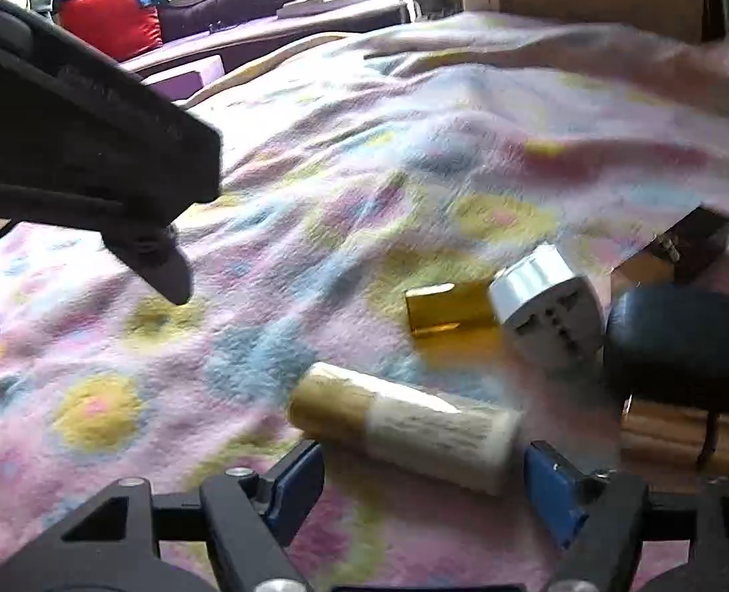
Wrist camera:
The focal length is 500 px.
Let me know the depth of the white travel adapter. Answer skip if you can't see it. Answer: 0.165 m
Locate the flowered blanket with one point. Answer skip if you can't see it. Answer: column 349, row 207
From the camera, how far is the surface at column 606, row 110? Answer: 0.357 m
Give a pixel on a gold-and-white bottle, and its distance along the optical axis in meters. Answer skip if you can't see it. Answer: column 410, row 431, 0.156 m
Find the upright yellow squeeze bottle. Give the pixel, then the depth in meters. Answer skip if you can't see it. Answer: skip
